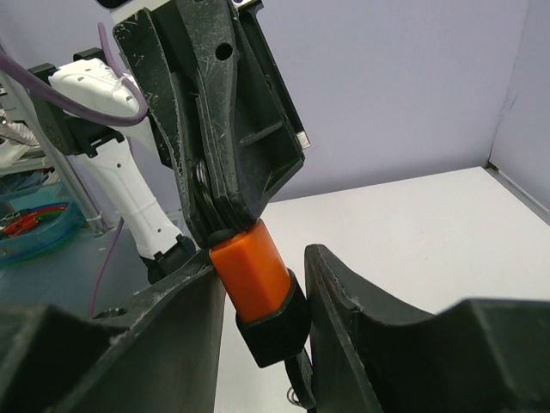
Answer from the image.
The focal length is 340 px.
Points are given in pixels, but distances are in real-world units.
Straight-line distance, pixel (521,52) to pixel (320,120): 44.9 centimetres.
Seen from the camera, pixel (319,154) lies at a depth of 84.5 centimetres.
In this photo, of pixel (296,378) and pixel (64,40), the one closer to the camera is pixel (296,378).
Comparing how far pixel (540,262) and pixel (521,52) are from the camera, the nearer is pixel (540,262).
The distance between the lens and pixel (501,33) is 70.5 centimetres.
